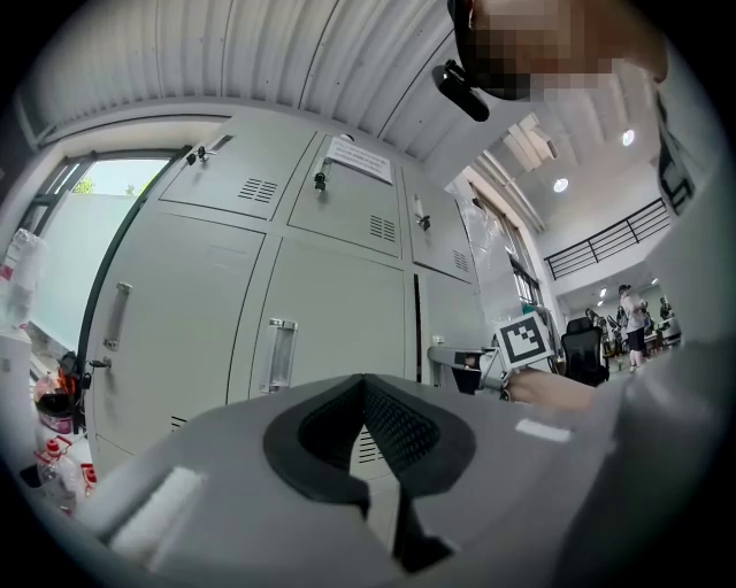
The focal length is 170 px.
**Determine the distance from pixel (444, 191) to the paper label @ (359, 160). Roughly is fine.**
approx. 41 centimetres

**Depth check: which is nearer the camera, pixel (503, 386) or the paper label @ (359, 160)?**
pixel (503, 386)

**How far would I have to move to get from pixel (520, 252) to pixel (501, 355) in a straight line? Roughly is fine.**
approx. 613 centimetres

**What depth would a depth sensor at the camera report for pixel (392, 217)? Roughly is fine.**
approx. 44 centimetres

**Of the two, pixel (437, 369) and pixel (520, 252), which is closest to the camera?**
pixel (437, 369)

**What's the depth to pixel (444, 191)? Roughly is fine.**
approx. 66 centimetres

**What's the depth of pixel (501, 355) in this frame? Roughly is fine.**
approx. 20 centimetres

